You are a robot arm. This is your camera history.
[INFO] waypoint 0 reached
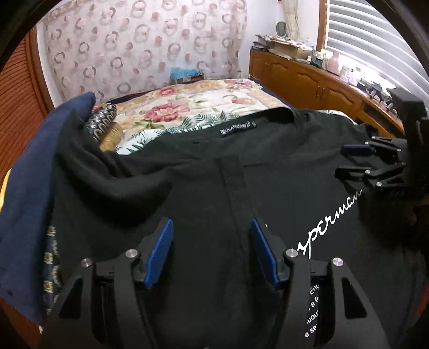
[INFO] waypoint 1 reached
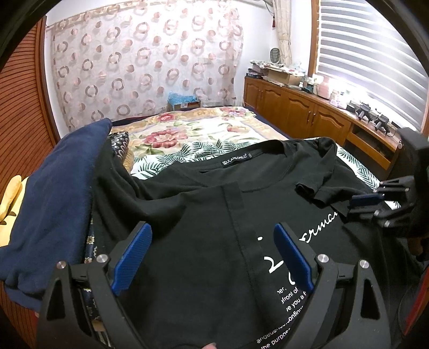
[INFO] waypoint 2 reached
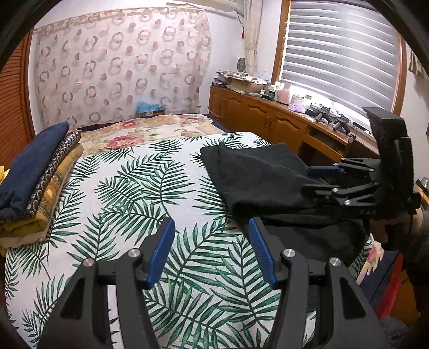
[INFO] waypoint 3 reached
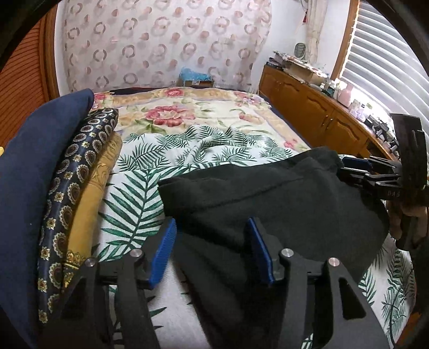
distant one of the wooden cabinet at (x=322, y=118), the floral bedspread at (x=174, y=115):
the wooden cabinet
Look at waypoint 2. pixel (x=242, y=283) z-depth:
15.8 cm
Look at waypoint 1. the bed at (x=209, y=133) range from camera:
97.9 cm
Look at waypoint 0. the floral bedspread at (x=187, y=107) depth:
88.1 cm
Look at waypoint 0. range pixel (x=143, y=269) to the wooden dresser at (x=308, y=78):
165.2 cm
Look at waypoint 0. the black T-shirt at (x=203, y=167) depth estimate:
17.5 cm
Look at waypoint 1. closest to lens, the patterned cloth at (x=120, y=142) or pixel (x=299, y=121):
the patterned cloth at (x=120, y=142)
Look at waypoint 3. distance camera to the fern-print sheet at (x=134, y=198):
14.9 cm
